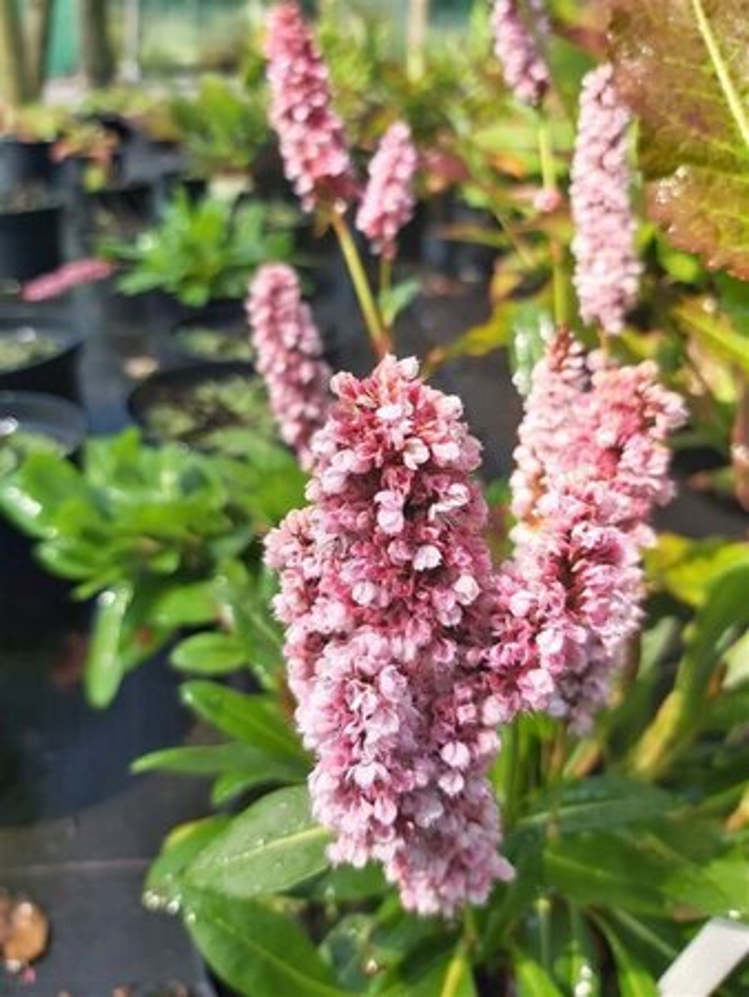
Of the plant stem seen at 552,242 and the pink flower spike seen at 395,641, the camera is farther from the plant stem.
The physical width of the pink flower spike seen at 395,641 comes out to 0.028 m.
